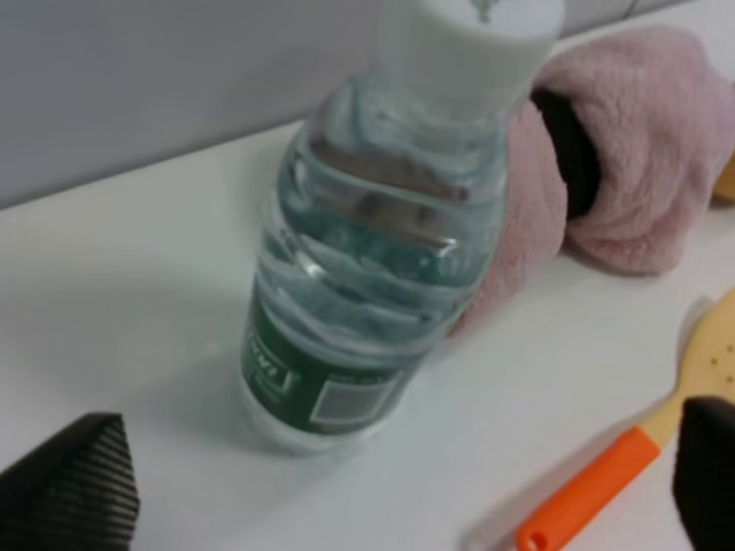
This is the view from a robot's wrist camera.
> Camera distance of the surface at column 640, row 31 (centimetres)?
About 30.3 centimeters.
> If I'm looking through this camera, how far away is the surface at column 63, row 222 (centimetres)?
Somewhere near 28.1 centimeters.
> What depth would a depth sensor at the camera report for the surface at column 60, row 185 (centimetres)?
I'd say 29.6 centimeters.
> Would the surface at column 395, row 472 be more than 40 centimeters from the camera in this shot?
No
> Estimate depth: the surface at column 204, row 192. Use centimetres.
30.3 centimeters or so.
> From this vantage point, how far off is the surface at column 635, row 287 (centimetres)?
Maybe 32.8 centimeters.
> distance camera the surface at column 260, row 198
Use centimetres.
The surface at column 260, row 198 sits about 30.8 centimeters away.
